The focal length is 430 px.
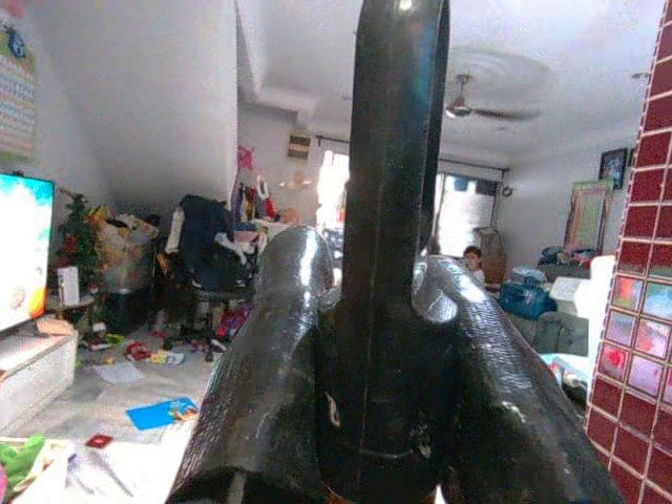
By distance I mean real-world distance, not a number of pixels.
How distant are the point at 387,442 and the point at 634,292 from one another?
67.6 cm

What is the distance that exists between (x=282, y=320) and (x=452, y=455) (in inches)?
1.23

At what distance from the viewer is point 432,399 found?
6.1 cm

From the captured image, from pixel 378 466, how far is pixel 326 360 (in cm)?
1.8

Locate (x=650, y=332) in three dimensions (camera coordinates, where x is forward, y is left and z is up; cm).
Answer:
(55.9, -41.5, -10.9)

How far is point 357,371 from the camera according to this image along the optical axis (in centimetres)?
6.1

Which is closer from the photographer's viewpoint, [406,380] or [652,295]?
[406,380]

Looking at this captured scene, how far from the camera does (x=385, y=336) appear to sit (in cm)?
6.0

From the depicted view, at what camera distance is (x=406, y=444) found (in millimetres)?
62

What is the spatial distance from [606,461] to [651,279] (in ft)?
0.859

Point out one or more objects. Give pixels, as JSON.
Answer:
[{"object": "ceiling fan", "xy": [463, 107]}]

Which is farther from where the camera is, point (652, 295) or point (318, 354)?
point (652, 295)

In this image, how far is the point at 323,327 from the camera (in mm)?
63

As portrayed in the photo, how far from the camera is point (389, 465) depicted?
0.205 feet

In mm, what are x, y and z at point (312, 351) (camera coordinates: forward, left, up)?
(62, 4, -15)

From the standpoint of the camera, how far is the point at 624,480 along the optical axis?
56.1 cm

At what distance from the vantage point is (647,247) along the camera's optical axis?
1.946ft
